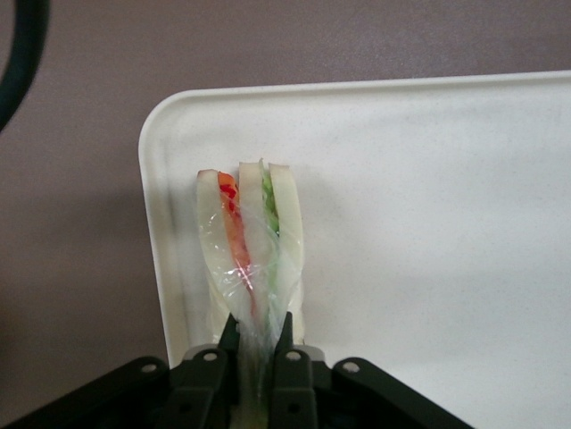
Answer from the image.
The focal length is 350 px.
[request] Camera-to-sandwich near (252,259) range?
[reply] Approx. 15.4 cm
[request] What is the distance between the camera and the spot at (260,115)?
[reply] Approx. 19.6 cm
[request] What's the camera depth reading for the spot at (466,168)?
[reply] Approx. 19.8 cm
[request] please estimate depth for the spot at (497,189)
[reply] Approx. 20.1 cm
